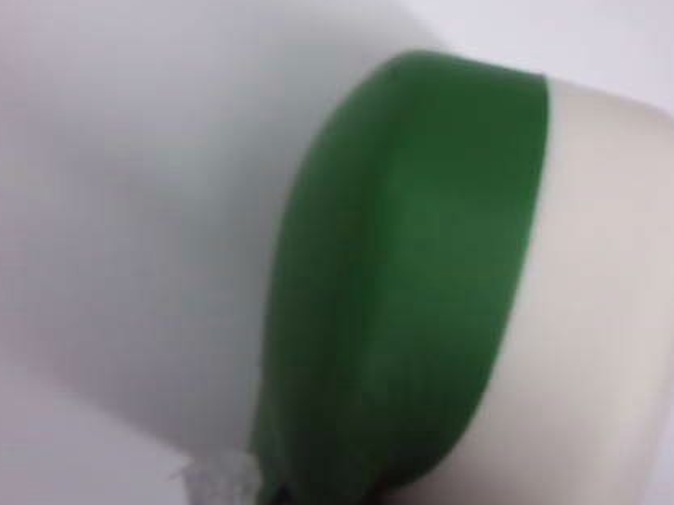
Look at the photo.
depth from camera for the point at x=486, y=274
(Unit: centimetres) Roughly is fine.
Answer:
10 centimetres or so.
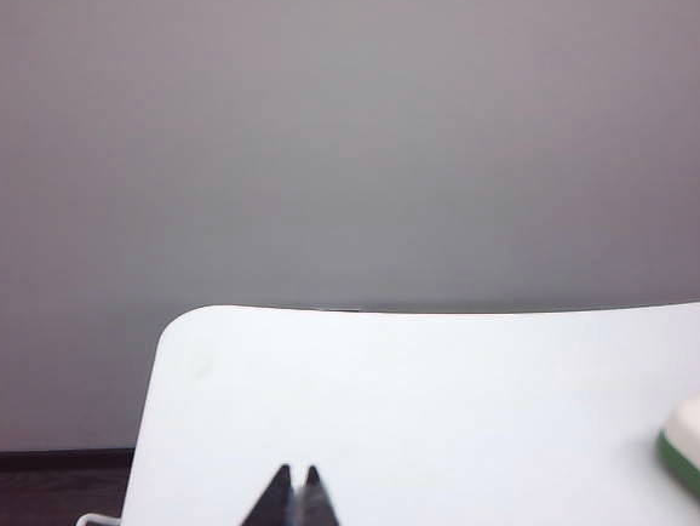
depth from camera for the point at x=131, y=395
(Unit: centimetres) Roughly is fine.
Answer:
103 centimetres or so.
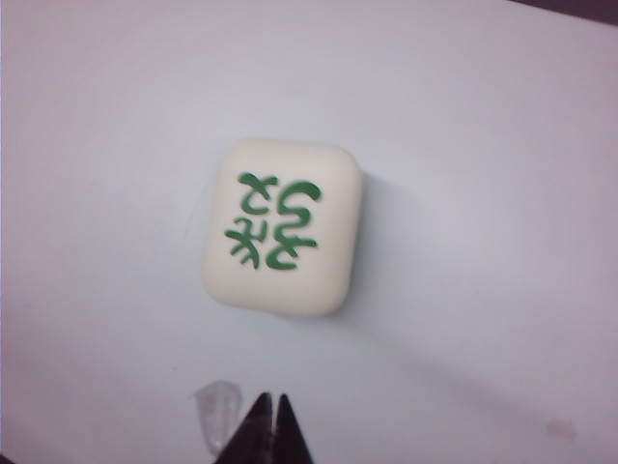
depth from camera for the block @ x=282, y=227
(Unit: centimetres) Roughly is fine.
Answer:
24 centimetres or so.
